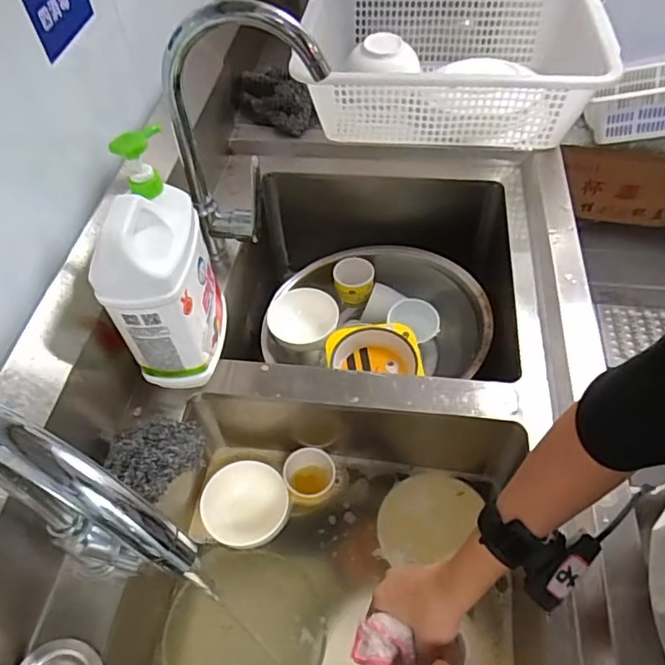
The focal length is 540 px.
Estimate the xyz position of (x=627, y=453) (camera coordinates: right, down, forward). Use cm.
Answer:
(19.8, 8.2, 36.9)

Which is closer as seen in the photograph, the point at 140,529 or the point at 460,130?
the point at 140,529

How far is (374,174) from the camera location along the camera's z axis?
0.921 m

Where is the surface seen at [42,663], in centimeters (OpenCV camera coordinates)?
(-25.4, 29.0, 46.0)

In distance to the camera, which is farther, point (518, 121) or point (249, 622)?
point (518, 121)

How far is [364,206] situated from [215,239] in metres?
0.303

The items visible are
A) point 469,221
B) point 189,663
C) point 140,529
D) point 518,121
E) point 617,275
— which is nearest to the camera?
point 140,529

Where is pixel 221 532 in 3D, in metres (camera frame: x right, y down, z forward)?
(-0.145, 0.260, 0.694)

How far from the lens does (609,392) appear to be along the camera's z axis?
354 millimetres

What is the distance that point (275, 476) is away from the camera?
0.734m

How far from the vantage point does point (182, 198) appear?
1.881 ft

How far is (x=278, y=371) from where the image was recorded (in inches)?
26.23

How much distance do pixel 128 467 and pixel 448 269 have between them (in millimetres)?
603

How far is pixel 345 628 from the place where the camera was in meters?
0.636

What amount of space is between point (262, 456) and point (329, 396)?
0.189 metres

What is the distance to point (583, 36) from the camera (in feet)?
3.303

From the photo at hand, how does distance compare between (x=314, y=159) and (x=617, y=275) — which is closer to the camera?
(x=314, y=159)

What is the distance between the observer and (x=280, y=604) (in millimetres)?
652

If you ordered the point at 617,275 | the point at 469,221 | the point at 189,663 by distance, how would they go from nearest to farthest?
the point at 189,663, the point at 469,221, the point at 617,275

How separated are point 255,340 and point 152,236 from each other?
0.443 m

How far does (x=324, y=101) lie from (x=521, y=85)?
11.70 inches

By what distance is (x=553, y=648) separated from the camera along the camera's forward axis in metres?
0.672

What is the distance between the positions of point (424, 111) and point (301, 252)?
1.164 ft
